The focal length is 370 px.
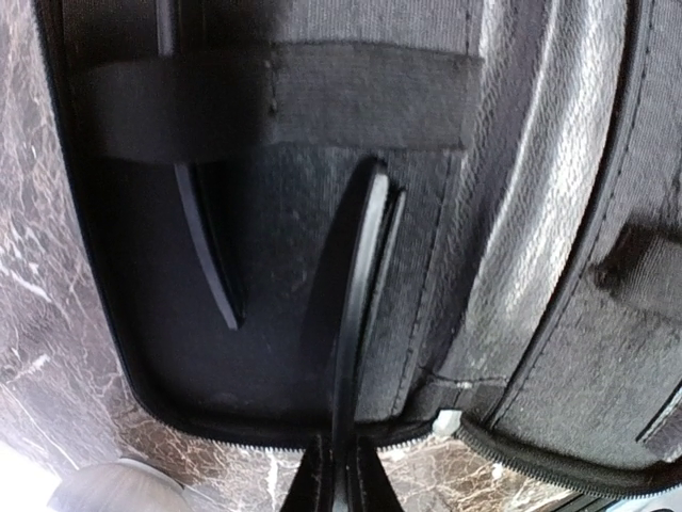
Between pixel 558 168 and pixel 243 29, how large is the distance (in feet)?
0.23

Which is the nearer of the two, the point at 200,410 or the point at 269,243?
the point at 269,243

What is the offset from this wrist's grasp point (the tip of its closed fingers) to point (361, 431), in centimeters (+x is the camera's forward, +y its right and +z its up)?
(1.8, 0.7, -0.3)

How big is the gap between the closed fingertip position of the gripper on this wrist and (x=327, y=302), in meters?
0.04

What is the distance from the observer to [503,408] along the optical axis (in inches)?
4.04

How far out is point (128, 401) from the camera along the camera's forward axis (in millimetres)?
154

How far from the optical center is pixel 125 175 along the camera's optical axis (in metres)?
0.08

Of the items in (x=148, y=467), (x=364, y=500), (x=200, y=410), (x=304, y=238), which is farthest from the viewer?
(x=148, y=467)

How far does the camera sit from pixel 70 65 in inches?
2.71

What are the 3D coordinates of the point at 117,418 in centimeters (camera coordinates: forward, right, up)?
(16.9, -12.1, -9.1)

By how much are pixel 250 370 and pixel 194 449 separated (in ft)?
0.33

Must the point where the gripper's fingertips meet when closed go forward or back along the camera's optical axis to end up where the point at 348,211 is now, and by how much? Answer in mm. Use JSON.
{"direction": "back", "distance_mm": 17}

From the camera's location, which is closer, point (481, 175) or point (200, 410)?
point (481, 175)

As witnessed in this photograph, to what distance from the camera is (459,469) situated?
0.15m

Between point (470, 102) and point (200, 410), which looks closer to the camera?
point (470, 102)

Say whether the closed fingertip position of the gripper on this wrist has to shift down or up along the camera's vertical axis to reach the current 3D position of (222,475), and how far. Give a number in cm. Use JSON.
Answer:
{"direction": "down", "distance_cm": 7.6}

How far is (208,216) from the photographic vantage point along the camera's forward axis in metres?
0.08

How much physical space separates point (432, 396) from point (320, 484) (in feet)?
0.15

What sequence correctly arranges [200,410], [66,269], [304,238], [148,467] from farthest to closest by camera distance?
[148,467], [200,410], [66,269], [304,238]

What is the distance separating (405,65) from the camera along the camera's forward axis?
6.0 centimetres

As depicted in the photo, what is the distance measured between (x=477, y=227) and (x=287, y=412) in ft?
0.30

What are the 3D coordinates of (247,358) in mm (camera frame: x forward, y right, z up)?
(110, -27, -32)

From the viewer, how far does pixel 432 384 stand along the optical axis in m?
0.10

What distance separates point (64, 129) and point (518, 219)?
0.356 ft

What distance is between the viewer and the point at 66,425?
7.91 inches

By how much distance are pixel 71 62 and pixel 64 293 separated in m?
0.09

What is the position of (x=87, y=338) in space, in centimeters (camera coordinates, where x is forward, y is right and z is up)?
(13.0, -10.5, -3.5)
